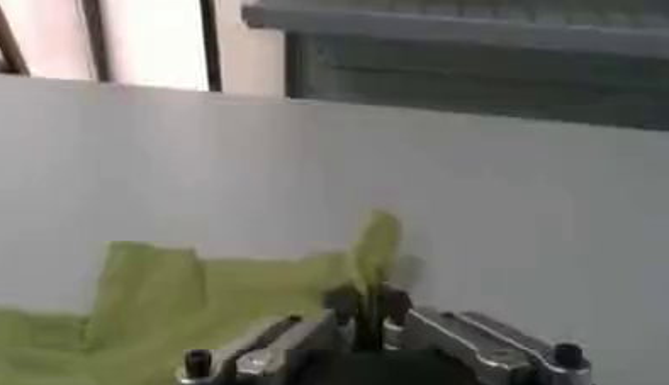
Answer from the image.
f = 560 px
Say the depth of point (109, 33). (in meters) around 1.74 m
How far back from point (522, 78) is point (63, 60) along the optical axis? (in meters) around 0.58 m
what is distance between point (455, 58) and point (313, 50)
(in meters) around 0.34 m
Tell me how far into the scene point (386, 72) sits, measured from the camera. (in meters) around 1.33 m
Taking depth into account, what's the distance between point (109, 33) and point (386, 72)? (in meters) around 0.93 m
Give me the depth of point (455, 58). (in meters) around 1.28 m
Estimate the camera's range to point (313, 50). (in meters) around 1.34 m
